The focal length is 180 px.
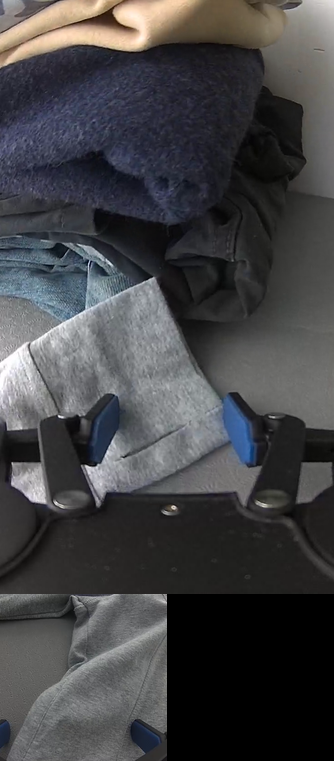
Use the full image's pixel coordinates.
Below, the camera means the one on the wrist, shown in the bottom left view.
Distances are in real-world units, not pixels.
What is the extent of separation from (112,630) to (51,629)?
0.068 meters

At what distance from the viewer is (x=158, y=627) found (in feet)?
0.498

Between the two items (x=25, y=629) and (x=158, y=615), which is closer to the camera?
(x=158, y=615)

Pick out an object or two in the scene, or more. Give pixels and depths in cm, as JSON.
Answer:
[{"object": "grey zip hoodie", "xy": [157, 637], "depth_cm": 14.8}, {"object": "grey table", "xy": [2, 666], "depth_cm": 17.2}]

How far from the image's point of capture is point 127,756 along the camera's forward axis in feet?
0.439

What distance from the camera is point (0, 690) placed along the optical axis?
16.2cm

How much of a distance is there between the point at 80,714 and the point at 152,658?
3.29 inches

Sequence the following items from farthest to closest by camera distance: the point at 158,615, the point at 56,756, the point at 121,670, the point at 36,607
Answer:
1. the point at 36,607
2. the point at 158,615
3. the point at 121,670
4. the point at 56,756

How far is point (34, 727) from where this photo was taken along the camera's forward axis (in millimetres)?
118

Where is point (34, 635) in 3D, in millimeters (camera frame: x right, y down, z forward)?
(-53, -46, 192)

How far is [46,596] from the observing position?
188mm

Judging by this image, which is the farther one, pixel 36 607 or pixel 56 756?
pixel 36 607

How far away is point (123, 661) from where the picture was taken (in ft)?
0.441

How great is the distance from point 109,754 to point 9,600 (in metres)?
0.190

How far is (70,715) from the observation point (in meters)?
0.120

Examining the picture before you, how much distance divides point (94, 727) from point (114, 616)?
0.369 ft

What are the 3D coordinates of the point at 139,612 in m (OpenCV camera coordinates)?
(0.057, -0.064, 0.170)

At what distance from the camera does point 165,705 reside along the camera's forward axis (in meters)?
0.152
